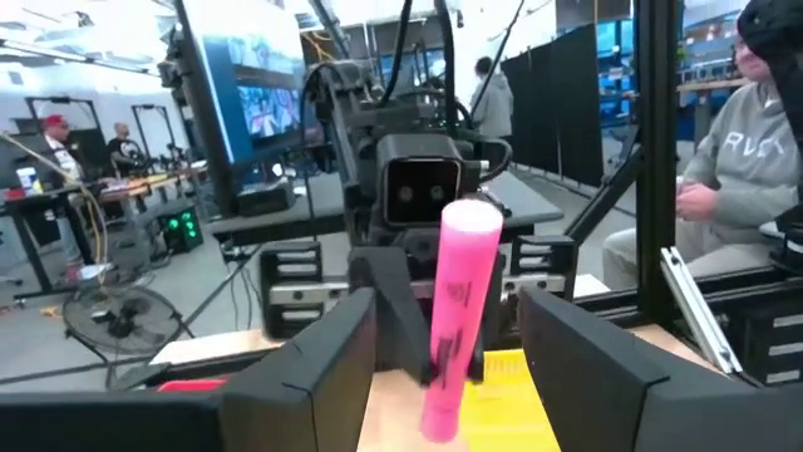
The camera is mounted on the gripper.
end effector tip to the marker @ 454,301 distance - 3 centimeters
